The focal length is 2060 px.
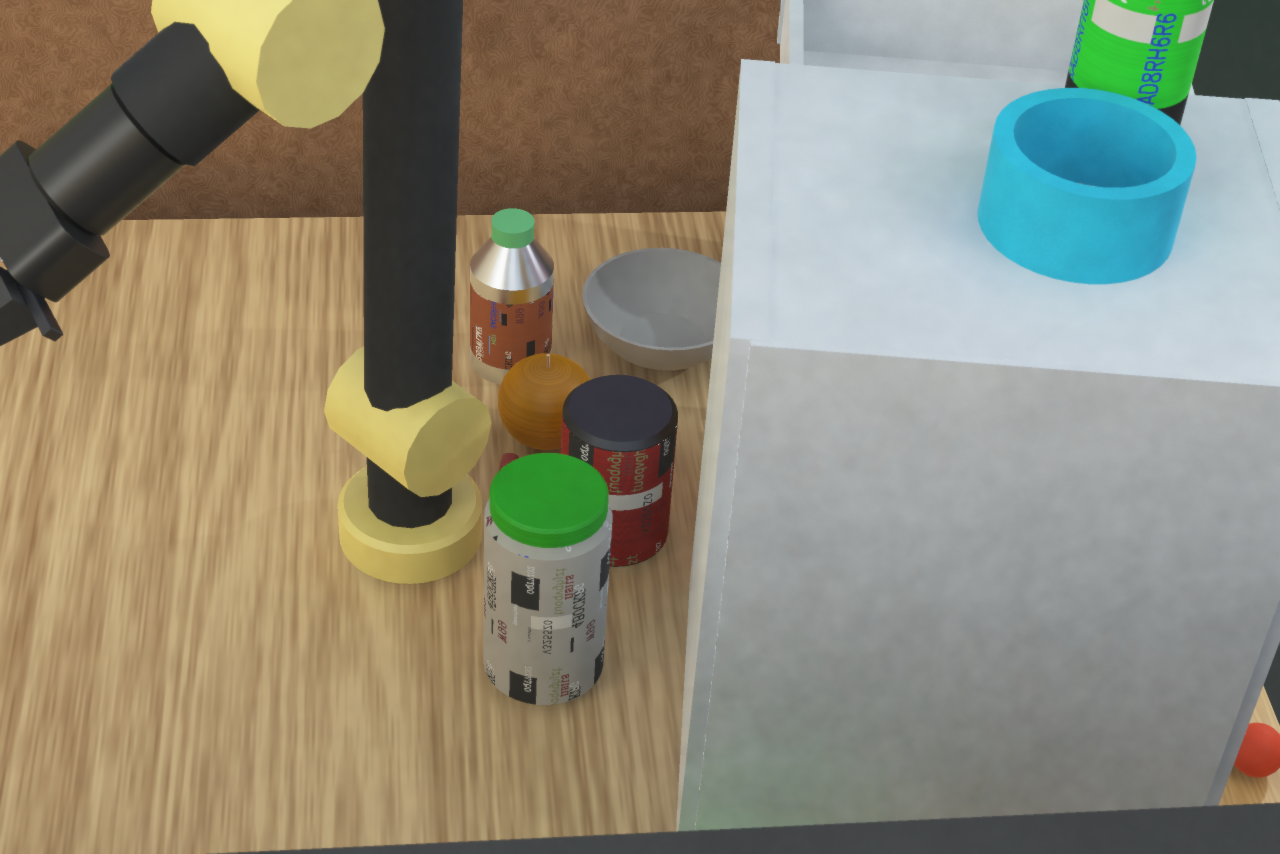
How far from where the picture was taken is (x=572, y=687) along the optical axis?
1.257 metres

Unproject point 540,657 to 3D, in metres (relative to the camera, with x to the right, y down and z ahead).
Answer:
(-0.059, 0.138, 1.232)

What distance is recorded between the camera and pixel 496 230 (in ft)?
4.690

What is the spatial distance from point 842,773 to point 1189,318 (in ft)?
1.034

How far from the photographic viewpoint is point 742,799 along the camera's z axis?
1119mm

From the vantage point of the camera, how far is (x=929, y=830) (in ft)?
2.134

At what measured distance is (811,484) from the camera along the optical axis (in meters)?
0.966

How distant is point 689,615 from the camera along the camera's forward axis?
4.221 ft

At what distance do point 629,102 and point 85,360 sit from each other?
0.480m

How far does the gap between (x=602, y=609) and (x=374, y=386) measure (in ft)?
0.641

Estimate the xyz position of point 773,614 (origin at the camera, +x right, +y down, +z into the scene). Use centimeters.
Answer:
(6.6, 9.3, 102.4)

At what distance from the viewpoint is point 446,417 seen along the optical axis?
1.266 meters

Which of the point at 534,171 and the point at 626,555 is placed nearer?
the point at 626,555

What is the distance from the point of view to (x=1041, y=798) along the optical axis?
3.622 ft

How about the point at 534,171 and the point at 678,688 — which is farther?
the point at 534,171

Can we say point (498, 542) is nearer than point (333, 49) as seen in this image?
No

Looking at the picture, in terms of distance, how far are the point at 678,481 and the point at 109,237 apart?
0.508m
